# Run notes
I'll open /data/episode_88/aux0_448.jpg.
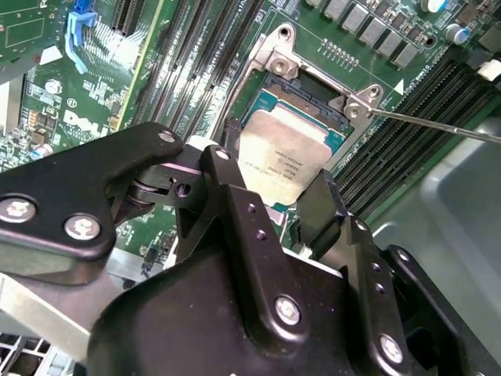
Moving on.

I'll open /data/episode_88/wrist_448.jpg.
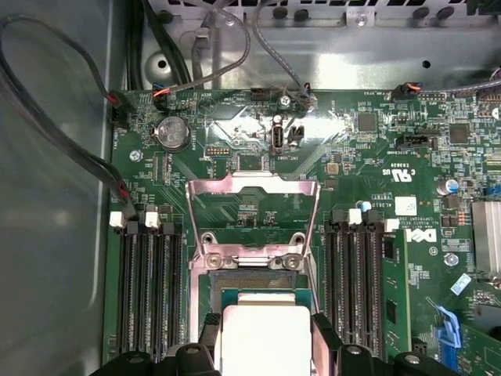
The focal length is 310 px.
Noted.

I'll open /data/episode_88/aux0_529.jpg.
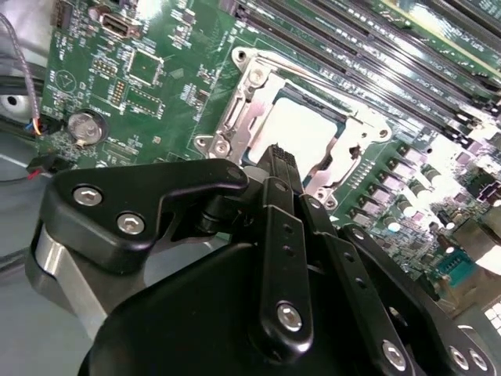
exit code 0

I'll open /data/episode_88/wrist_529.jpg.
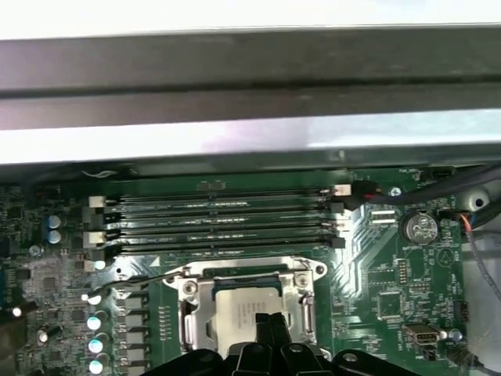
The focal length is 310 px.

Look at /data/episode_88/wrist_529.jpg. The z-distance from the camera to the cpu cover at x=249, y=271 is 8 inches.
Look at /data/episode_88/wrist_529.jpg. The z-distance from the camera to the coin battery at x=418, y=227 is 8 inches.
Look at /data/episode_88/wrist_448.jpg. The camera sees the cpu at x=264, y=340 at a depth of 6 inches.
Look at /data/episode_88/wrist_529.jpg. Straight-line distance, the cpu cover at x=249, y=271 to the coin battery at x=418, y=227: 4 inches.
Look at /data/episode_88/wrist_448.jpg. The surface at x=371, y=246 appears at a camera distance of 7 inches.
